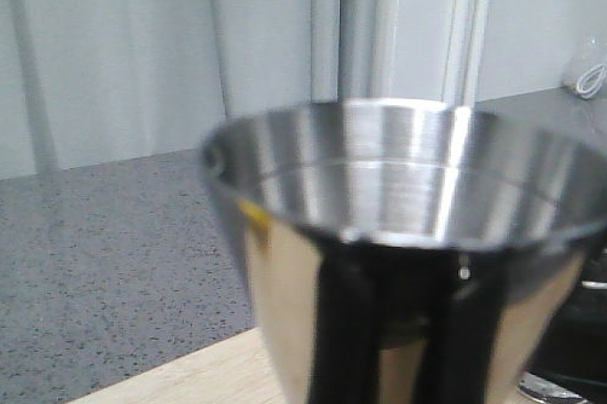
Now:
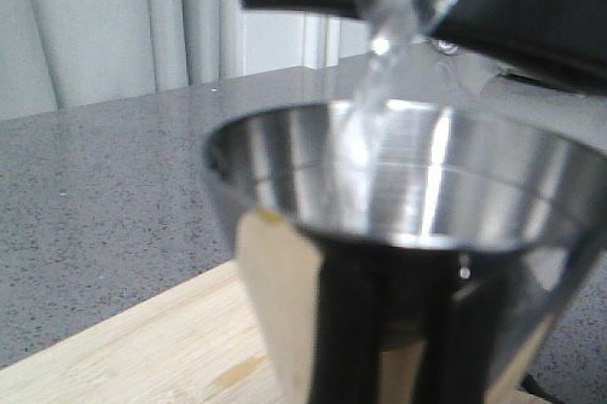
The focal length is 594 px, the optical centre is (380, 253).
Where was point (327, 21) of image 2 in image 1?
[467, 61]
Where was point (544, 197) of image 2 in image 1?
moved
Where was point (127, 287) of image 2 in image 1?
hidden
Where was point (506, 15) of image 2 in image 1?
moved
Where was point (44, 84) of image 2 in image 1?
[219, 118]
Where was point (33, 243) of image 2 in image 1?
[213, 249]
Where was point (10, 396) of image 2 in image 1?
[207, 368]
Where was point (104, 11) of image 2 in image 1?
[273, 56]
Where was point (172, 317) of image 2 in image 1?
hidden
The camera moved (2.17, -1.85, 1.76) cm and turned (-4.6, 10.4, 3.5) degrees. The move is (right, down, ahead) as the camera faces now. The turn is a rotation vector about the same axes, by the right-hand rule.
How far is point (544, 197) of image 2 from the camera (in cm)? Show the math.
Same point in image 1: it moved, so can't triangulate
Estimated depth ≈ 8.8 cm
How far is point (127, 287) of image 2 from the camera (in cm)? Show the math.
Same point in image 1: hidden, so can't triangulate
Estimated depth ≈ 32.9 cm
